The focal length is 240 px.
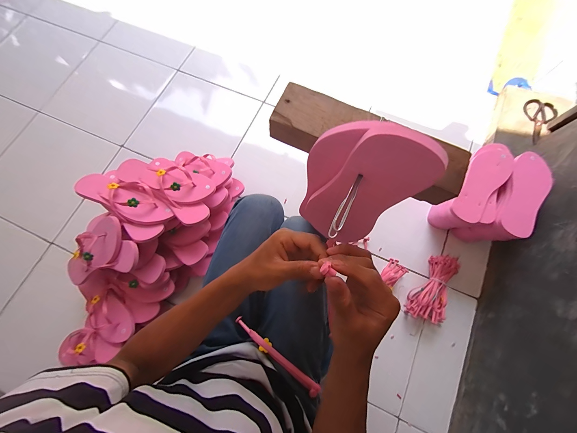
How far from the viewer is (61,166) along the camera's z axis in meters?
1.07

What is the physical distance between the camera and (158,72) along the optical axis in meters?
1.28

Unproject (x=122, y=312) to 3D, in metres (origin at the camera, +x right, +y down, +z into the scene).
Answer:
(-0.430, 0.249, 0.630)

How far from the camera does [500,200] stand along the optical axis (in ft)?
2.09

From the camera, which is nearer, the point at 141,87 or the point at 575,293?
the point at 575,293

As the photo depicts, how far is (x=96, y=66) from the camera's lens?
41.53 inches

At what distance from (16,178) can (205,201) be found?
2.980 feet

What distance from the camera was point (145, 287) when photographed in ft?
2.05

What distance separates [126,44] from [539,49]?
6.307ft

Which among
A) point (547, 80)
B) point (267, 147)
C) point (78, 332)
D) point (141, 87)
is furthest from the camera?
point (141, 87)

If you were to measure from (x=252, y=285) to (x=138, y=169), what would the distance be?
52.4 centimetres

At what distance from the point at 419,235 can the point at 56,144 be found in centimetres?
143.8

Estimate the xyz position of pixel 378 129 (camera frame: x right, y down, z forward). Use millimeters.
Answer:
(74, -72, 201)

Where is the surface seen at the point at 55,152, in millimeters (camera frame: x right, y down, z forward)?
(-977, -267, 1016)

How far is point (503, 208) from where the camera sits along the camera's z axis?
24.62 inches

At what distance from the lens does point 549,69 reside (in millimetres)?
1047

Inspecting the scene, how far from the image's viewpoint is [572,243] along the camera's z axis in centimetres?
55.7

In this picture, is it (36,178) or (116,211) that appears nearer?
(116,211)

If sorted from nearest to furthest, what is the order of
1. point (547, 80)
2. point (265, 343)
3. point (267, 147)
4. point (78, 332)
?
1. point (265, 343)
2. point (78, 332)
3. point (267, 147)
4. point (547, 80)

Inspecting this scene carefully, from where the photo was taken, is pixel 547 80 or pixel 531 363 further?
pixel 547 80

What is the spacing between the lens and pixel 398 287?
2.464 feet

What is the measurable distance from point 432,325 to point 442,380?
14.1cm

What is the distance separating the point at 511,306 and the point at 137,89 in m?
1.77
